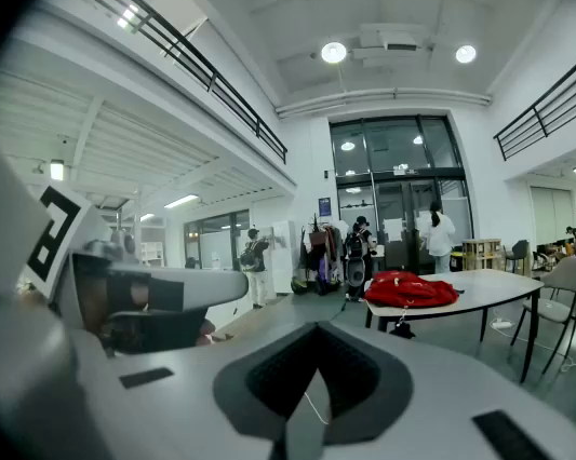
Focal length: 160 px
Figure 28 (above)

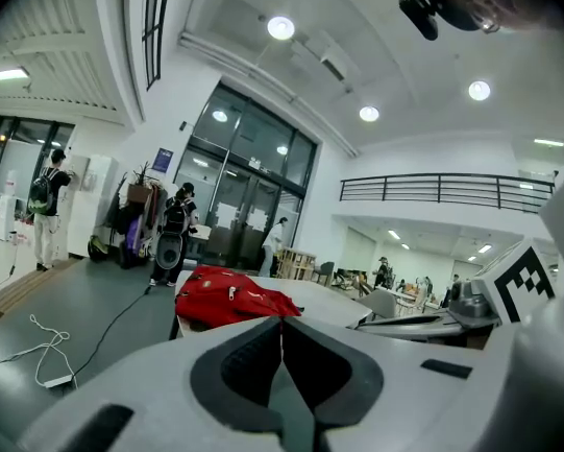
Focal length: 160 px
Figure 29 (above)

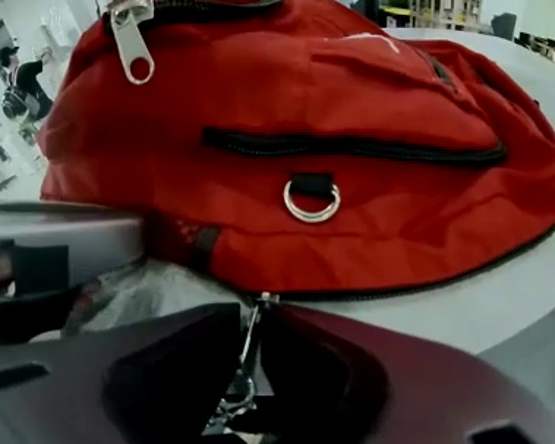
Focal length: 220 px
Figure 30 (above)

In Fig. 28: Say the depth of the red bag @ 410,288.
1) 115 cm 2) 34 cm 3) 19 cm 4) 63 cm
4
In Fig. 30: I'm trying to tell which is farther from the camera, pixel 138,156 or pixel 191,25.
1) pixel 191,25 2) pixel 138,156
2
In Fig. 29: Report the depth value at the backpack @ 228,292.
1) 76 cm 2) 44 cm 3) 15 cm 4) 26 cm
2
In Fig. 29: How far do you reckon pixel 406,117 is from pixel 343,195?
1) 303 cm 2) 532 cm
1
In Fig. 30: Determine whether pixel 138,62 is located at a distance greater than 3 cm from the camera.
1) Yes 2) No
1
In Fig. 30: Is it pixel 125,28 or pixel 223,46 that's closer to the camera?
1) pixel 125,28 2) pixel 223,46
1
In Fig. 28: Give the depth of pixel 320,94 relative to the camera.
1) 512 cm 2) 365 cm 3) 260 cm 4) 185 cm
2
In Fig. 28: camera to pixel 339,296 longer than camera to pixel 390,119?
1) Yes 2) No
2
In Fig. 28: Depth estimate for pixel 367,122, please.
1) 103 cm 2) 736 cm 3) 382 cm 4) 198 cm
3
